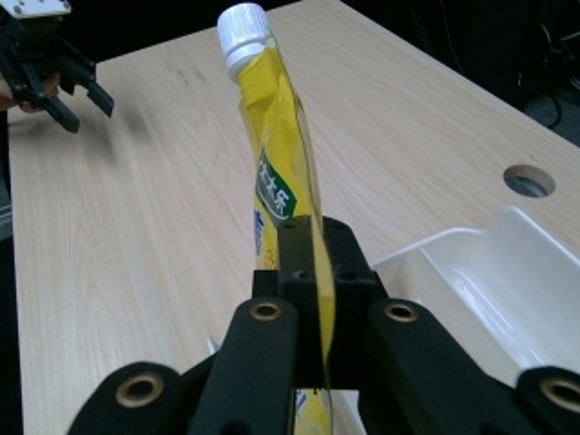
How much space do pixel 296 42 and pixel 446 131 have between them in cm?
29.6

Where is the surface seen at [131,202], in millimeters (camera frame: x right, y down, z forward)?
(-179, -17, 435)

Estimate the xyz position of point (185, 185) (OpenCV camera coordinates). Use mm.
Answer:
(-119, -36, 445)

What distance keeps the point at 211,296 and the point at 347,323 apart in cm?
29.2

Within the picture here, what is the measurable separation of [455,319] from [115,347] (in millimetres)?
279

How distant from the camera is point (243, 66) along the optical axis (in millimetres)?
130

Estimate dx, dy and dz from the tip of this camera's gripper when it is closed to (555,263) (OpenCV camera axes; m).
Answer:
(0.172, 0.024, 0.156)

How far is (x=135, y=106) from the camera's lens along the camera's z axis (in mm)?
555

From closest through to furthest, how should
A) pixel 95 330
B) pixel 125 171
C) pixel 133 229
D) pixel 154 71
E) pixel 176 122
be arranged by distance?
1. pixel 95 330
2. pixel 133 229
3. pixel 125 171
4. pixel 176 122
5. pixel 154 71

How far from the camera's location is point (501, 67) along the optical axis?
4.511 feet

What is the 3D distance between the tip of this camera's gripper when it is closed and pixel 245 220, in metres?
0.30

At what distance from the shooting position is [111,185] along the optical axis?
0.45 m

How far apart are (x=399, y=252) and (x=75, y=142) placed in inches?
17.40

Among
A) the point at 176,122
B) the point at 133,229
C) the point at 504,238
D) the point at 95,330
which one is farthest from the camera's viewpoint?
the point at 176,122

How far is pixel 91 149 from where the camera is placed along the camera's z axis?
501 mm

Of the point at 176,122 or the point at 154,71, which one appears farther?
the point at 154,71

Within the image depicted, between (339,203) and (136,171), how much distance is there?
0.25 m

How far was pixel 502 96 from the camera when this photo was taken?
4.703 ft

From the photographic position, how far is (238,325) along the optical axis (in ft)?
0.22

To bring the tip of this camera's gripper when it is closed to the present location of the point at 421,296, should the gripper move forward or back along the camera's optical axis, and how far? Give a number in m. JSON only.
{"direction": "forward", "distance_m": 0.214}

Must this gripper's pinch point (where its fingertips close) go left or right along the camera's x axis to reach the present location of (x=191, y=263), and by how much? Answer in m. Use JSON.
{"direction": "left", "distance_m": 0.099}

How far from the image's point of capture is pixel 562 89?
1.55 meters

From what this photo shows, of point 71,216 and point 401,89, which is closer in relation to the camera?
point 71,216

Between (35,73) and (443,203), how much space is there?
1.526ft

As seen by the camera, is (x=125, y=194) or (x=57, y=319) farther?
(x=125, y=194)

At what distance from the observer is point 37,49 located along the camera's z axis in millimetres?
436

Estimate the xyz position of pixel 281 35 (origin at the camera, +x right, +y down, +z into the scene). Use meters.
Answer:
(-0.014, -0.303, 0.653)
